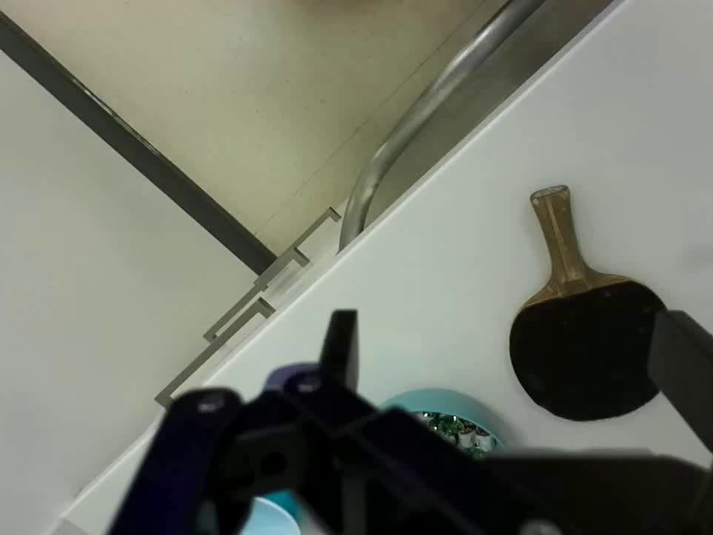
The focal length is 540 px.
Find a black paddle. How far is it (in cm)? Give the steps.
Location: (584, 357)
Opposite edges: (529, 300), (659, 310)
Size in pixels = √((659 − 529)² + (310 − 300)²) = 130 px
Actual size ≈ 11.5 cm
Depth = focal length × actual size ÷ size in pixels = 540 × 11.5 ÷ 130 = 47.8 cm
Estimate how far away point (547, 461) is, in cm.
9.5
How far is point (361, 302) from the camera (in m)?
0.529
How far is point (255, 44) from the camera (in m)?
1.343
